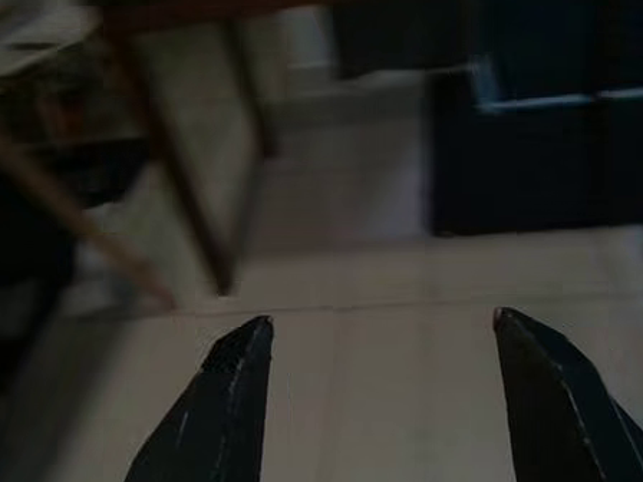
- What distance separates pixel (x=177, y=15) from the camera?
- 89.4 centimeters
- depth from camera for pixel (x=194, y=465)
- 7.2 centimeters
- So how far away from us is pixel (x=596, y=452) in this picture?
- 7.1 centimeters
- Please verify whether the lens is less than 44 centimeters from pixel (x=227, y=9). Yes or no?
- No
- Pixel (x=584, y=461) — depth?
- 7.3 centimeters
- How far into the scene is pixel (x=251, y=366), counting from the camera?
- 9.3 centimeters
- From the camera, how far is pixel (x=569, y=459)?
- 7.6 centimeters
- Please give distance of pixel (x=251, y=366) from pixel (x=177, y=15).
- 90.2 centimeters
